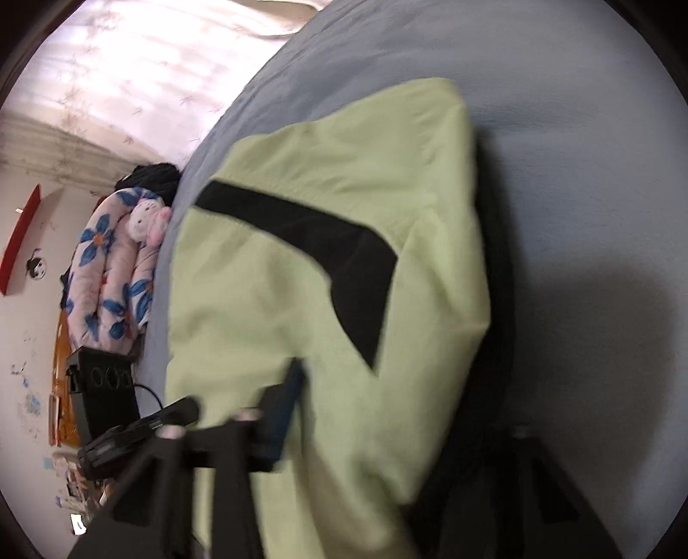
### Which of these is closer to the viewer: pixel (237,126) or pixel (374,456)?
pixel (374,456)

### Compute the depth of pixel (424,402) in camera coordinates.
7.2 cm

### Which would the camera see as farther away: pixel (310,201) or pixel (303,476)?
pixel (310,201)

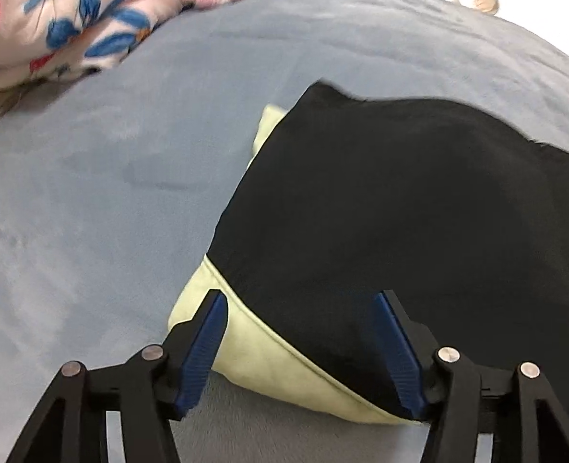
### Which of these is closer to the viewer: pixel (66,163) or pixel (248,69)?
pixel (66,163)

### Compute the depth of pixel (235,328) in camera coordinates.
12.7 cm

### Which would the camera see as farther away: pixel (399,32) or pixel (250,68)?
pixel (399,32)

